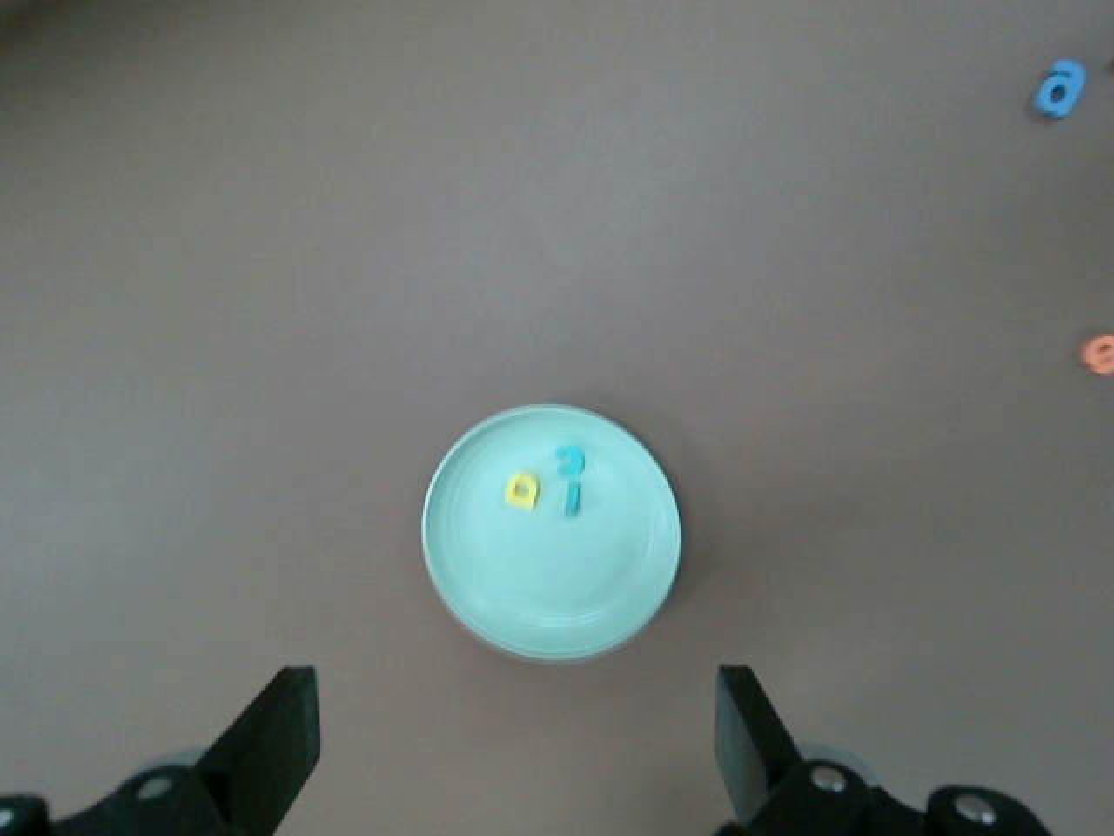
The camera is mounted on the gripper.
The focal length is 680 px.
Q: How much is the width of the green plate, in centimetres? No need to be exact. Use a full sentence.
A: The physical width of the green plate comes out to 20 cm.
